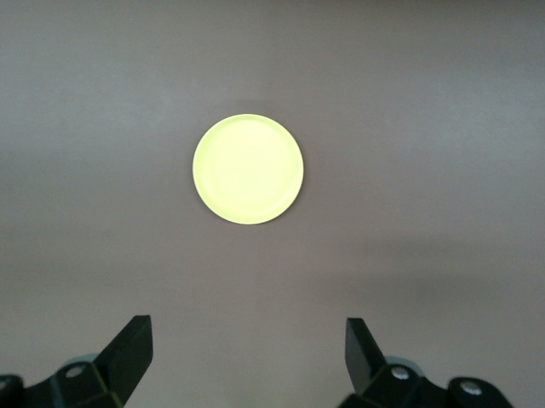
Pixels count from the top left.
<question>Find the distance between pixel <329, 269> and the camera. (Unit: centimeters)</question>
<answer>59.5</answer>
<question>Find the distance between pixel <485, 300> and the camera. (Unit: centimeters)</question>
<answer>59.9</answer>
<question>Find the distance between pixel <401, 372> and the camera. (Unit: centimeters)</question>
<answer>10.3</answer>
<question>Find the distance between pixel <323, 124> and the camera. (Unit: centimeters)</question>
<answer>56.1</answer>
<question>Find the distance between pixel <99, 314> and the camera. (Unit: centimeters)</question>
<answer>61.4</answer>
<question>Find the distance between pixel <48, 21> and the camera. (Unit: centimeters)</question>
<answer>54.2</answer>
